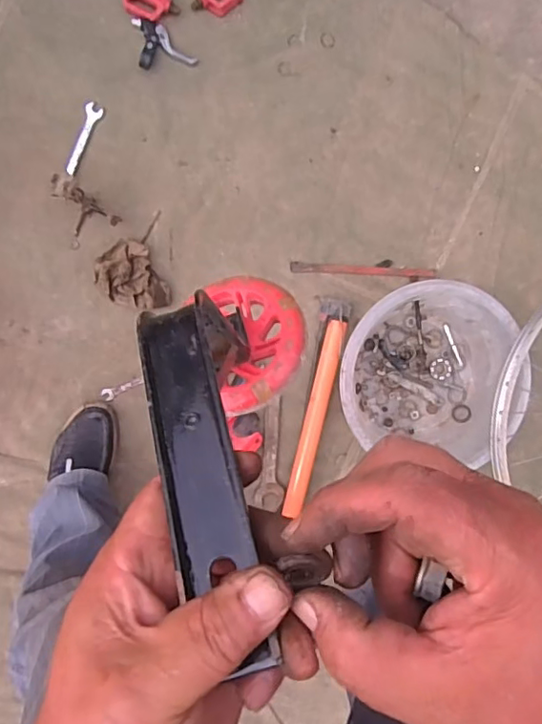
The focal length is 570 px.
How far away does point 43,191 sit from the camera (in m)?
0.961

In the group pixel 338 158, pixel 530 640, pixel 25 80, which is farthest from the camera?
pixel 338 158

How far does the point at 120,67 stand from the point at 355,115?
0.422 meters

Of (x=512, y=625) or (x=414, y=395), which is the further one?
(x=414, y=395)

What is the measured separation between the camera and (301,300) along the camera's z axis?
105.8cm

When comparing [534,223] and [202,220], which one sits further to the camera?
[534,223]

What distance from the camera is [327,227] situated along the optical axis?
1047 millimetres

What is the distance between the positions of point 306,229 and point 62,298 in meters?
0.452

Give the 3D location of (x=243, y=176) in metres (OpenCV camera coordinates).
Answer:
(-0.049, -0.335, 1.021)

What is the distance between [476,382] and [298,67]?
67.5 centimetres

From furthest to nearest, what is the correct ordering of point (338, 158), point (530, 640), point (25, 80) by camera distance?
point (338, 158) → point (25, 80) → point (530, 640)

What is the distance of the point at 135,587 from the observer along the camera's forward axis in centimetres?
21.4

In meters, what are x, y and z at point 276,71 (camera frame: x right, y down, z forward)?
(0.009, -0.519, 1.011)

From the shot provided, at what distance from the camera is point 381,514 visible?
0.581 feet

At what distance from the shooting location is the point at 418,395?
1.099 m

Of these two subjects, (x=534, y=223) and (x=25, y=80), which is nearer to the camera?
(x=25, y=80)

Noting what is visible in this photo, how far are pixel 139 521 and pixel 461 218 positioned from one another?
1.035m

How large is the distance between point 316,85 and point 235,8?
188 millimetres

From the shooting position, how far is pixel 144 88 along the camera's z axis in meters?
0.964

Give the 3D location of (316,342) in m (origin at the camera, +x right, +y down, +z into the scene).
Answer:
(0.085, -0.037, 1.058)

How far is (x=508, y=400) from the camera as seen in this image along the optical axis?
3.276 ft

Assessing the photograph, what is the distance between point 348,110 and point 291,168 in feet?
0.507

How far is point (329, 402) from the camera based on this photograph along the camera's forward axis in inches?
41.85
